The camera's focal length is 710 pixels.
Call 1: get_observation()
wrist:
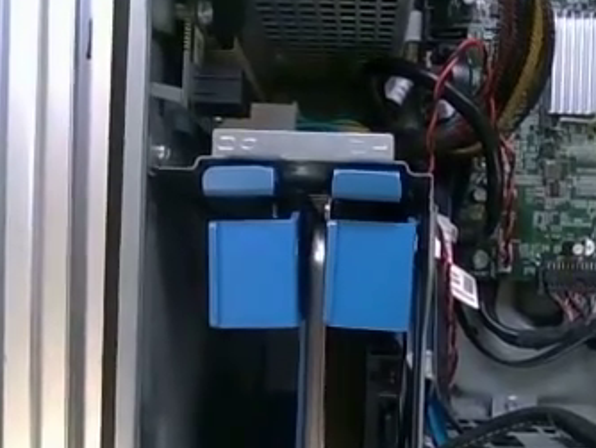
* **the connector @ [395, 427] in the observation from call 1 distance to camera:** 17.3 cm
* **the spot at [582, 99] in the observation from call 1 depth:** 30.1 cm
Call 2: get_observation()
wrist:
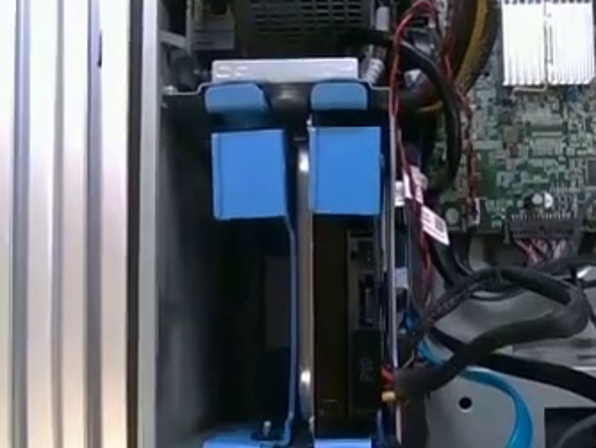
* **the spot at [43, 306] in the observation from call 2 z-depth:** 37.2 cm
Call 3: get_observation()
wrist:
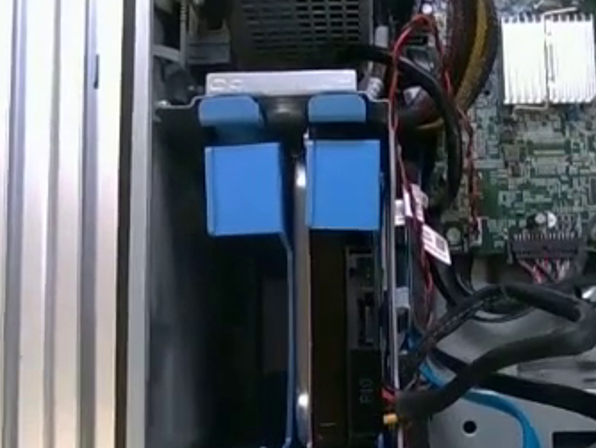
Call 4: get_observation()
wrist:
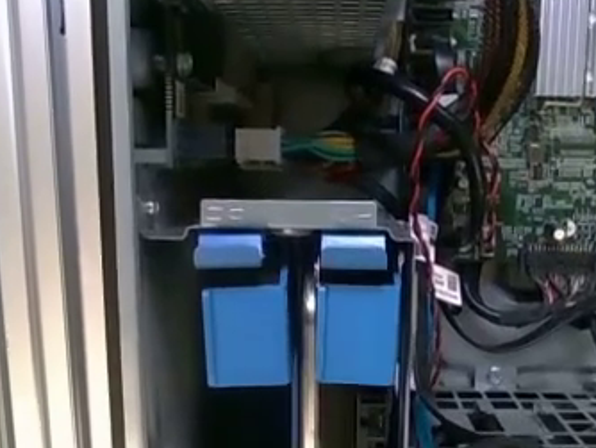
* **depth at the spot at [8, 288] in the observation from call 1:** 33.8 cm
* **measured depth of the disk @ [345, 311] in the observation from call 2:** 20.9 cm
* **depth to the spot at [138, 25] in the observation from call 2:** 21.1 cm
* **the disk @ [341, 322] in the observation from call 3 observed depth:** 20.1 cm
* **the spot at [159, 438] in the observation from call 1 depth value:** 19.1 cm
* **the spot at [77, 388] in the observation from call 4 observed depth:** 34.8 cm
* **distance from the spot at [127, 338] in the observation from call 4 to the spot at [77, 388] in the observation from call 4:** 19.8 cm
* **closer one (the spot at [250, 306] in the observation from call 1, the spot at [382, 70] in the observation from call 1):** The spot at [250, 306] in the observation from call 1
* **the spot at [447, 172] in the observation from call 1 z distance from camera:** 26.8 cm
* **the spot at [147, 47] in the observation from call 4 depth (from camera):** 18.3 cm
